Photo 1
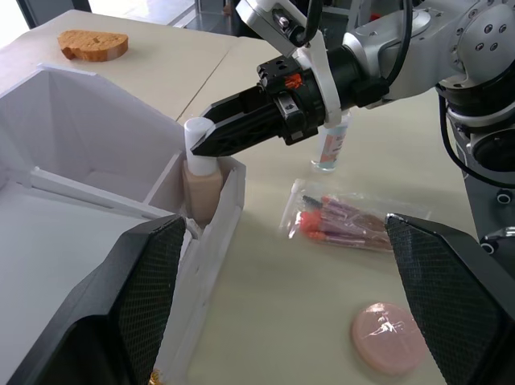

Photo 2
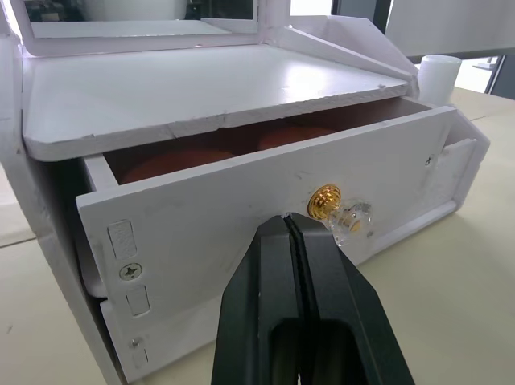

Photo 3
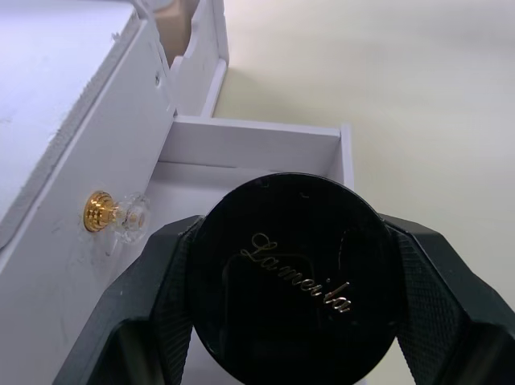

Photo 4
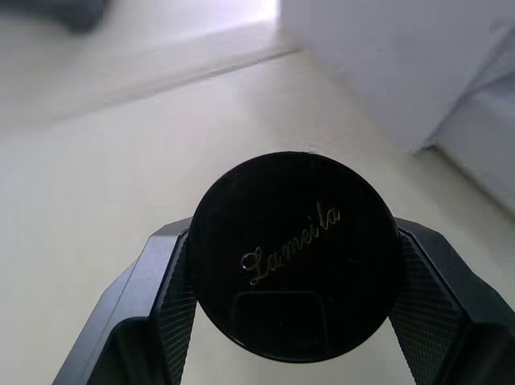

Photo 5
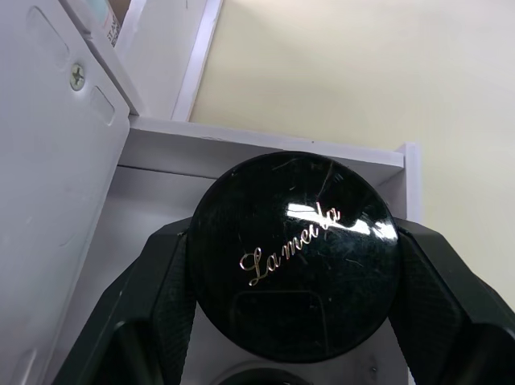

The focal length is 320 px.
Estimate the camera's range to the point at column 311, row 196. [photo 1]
About 0.363 meters
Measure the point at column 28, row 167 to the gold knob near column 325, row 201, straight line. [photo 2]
About 0.089 meters
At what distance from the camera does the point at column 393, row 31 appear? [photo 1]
About 0.230 meters
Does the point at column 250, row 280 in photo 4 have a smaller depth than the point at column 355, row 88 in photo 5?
Yes
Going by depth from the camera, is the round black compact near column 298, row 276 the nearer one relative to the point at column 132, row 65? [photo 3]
Yes
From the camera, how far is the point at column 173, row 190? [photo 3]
About 0.185 meters
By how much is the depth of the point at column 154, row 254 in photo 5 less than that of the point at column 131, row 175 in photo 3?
0.055 meters
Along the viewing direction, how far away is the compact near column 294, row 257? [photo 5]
About 0.071 meters
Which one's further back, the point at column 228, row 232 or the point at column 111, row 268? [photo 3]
The point at column 111, row 268
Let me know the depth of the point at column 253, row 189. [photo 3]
About 0.077 meters
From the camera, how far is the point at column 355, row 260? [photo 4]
About 0.076 meters
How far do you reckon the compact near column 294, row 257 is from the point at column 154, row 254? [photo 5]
About 0.031 meters
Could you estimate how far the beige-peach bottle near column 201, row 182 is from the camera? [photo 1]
About 0.265 meters
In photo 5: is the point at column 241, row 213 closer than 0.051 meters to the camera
No
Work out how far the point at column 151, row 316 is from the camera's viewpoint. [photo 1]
About 0.073 meters
